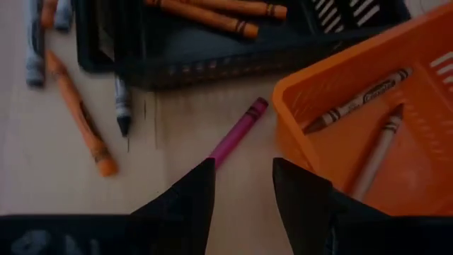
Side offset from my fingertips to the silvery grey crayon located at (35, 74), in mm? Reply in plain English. Lining my fingers up with the silvery grey crayon located at (35, 74) takes a sideways move of 129 mm left.
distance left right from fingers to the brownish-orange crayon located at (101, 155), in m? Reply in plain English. The off-center distance of the brownish-orange crayon located at (101, 155) from the gripper centerline is 0.08 m left.
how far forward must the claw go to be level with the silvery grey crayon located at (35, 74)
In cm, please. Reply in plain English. In the pointing direction, the distance still to close between the jaws and the silvery grey crayon located at (35, 74) is 5 cm.
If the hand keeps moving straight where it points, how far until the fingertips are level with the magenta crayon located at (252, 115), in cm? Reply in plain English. Ignoring sideways offset, the magenta crayon located at (252, 115) is ahead of the fingertips along the tool axis by 4 cm.
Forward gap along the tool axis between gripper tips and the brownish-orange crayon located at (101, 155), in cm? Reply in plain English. Only counting the approach direction, the brownish-orange crayon located at (101, 155) is forward of the fingertip plane by 2 cm.
